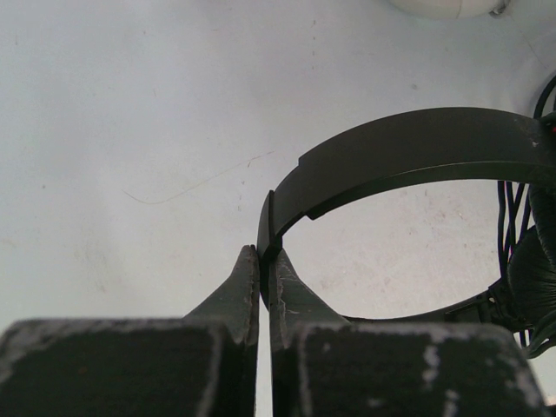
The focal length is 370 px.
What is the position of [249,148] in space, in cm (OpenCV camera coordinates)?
(-2.9, -6.2, 38.2)

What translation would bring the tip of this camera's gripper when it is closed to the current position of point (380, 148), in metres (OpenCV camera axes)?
(0.033, -0.035, -0.046)

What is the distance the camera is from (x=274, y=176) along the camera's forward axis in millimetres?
380

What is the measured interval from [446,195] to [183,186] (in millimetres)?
264

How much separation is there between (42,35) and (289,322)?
18.61 inches

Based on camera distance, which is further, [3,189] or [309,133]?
[3,189]

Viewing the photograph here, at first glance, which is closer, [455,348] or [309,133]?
[455,348]

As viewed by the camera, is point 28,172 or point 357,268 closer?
point 357,268

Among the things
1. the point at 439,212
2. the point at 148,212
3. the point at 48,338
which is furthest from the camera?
the point at 148,212

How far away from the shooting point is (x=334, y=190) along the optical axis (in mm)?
104

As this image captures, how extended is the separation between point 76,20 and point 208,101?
0.176 metres

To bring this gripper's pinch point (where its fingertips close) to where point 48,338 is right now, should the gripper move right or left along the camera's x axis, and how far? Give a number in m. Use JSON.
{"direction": "left", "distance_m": 0.016}

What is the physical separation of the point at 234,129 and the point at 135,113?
0.110 metres

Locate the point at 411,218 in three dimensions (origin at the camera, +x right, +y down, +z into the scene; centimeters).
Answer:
(13.0, 1.0, 36.6)

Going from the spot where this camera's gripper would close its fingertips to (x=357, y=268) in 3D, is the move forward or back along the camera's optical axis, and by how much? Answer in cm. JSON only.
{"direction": "forward", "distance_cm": 22.2}

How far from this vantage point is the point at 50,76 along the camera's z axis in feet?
1.326

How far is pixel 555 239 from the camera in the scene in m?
0.113

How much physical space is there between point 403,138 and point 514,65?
0.340 m

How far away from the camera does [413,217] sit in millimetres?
366

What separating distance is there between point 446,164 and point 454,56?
329 millimetres

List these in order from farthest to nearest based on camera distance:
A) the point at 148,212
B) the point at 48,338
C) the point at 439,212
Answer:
the point at 148,212 > the point at 439,212 > the point at 48,338

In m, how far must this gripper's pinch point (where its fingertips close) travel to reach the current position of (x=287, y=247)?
0.230

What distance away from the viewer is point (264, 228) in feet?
0.418

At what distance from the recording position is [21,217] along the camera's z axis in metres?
0.407

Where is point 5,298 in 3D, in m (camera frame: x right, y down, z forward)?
(-0.304, 0.100, 0.408)

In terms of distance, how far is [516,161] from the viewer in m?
0.093

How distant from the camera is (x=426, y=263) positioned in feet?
1.195
